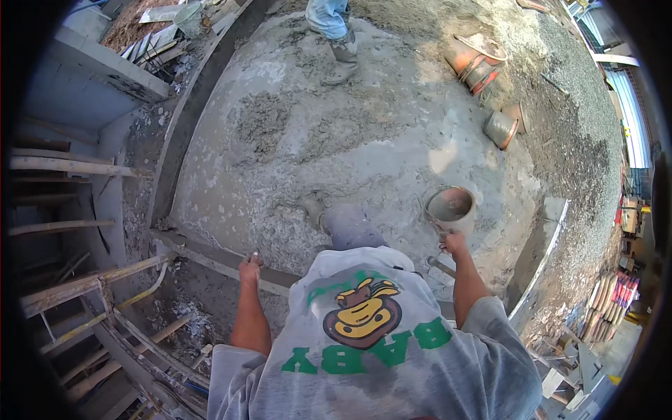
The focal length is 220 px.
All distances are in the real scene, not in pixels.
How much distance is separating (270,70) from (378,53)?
2.270 feet

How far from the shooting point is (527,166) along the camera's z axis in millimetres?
1162

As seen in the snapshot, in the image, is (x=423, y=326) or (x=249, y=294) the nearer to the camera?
(x=423, y=326)

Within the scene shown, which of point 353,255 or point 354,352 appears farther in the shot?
point 353,255

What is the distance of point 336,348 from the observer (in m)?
0.207

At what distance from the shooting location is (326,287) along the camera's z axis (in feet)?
1.263

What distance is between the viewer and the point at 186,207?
3.564ft

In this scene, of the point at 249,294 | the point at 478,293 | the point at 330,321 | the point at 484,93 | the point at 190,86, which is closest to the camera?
the point at 330,321

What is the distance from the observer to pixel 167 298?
1.232 metres

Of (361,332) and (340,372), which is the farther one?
(361,332)

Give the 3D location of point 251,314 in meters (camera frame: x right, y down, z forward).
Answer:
(-0.187, 0.225, 0.396)

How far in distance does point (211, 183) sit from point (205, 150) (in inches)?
7.94

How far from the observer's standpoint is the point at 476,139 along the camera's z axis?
3.772ft

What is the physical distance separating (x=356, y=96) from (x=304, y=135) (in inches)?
15.96

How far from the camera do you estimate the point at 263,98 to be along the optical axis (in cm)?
102.9

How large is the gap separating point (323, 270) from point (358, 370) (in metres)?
0.316

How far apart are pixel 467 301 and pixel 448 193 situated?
875mm

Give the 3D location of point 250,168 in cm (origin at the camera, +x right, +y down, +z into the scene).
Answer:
(-47.4, -22.3, 108.7)

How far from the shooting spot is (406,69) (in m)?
1.120

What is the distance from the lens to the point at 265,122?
40.49 inches

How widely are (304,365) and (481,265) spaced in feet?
4.637

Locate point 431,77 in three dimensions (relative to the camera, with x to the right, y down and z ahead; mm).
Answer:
(598, -849, 1110)

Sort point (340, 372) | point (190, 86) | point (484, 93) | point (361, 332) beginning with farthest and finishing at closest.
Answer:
point (484, 93)
point (190, 86)
point (361, 332)
point (340, 372)
